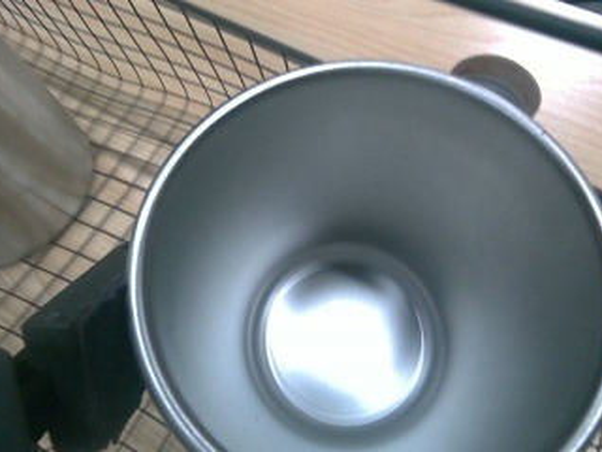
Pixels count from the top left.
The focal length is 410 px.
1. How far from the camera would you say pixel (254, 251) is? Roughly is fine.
Roughly 10 centimeters.
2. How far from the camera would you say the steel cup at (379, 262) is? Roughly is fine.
Roughly 12 centimeters.
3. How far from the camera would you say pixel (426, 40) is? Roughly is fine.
Roughly 23 centimeters.
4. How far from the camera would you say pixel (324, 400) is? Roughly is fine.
Roughly 10 centimeters.
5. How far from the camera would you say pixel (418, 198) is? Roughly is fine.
Roughly 9 centimeters.
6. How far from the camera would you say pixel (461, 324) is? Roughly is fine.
Roughly 10 centimeters.
